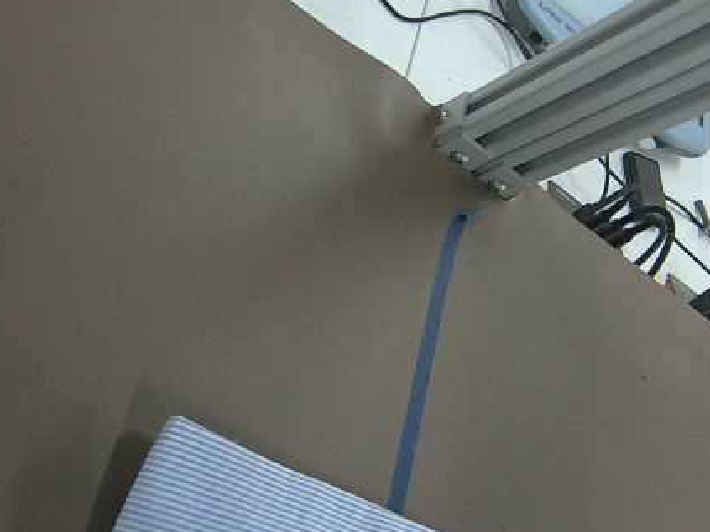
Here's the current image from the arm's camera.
> How far apart, point to point, are the surface at [507, 338] and the surface at [143, 220]? Answer in a sentence.
A straight line from the surface at [507, 338] to the surface at [143, 220] would be 230 mm long.
> Estimate the camera's range to the surface at [143, 220]. Answer in a sentence.
The camera's distance to the surface at [143, 220] comes out to 332 mm.
> So how far away from us is the surface at [96, 205] in this picture? Answer in a sentence.
The surface at [96, 205] appears at a camera distance of 320 mm.
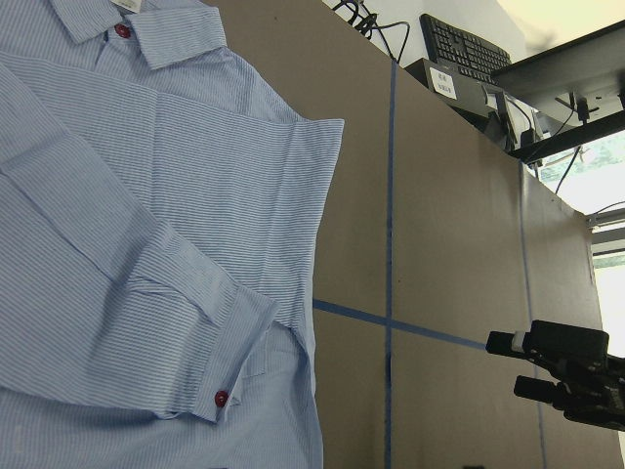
> How far apart, point to point, are the surface at [132, 189] and the surface at [119, 112]? Answer in a sentence.
A straight line from the surface at [132, 189] to the surface at [119, 112] would be 65 mm long.
> Estimate the camera's range to the surface at [301, 32]. Answer in a sentence.
The camera's distance to the surface at [301, 32] comes out to 556 mm.
> So how far away from us is the surface at [136, 49] in this picture? Answer in a sentence.
The surface at [136, 49] appears at a camera distance of 395 mm.
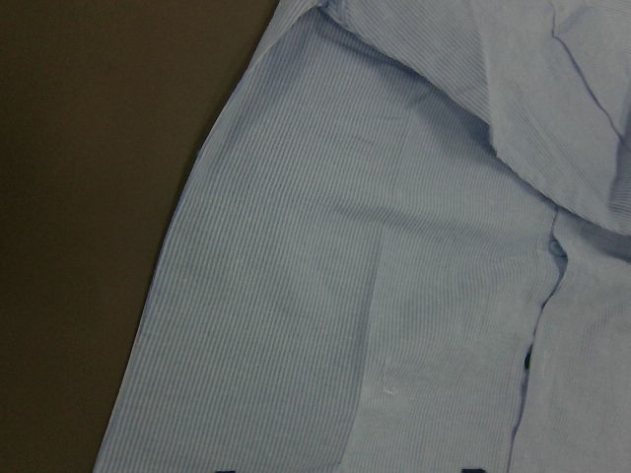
> How far apart, point to point, are the surface at [178, 183] and the surface at [393, 453]? Answer in a sentence.
A straight line from the surface at [178, 183] to the surface at [393, 453] would be 211 mm long.
> Estimate the camera's range to the surface at [300, 457]. Answer in a sentence.
The camera's distance to the surface at [300, 457] comes out to 268 mm.
> So how far away from us is the surface at [279, 120] in this picture? Answer in a sentence.
The surface at [279, 120] appears at a camera distance of 284 mm.
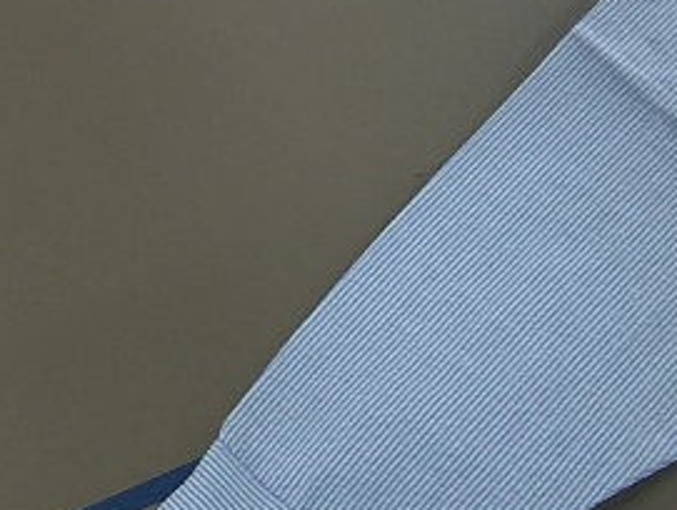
> How far apart, point to point, are the surface at [318, 36] and the surface at [443, 31]? Answer in a sentence.
A straight line from the surface at [318, 36] to the surface at [443, 31] would be 57 mm long.
> Estimate the camera's range to the surface at [665, 246]. Answer in a sentence.
The camera's distance to the surface at [665, 246] comes out to 519 mm.
> So how far away from us is the surface at [490, 506] in this picture? Answer in a sentence.
The surface at [490, 506] appears at a camera distance of 483 mm.
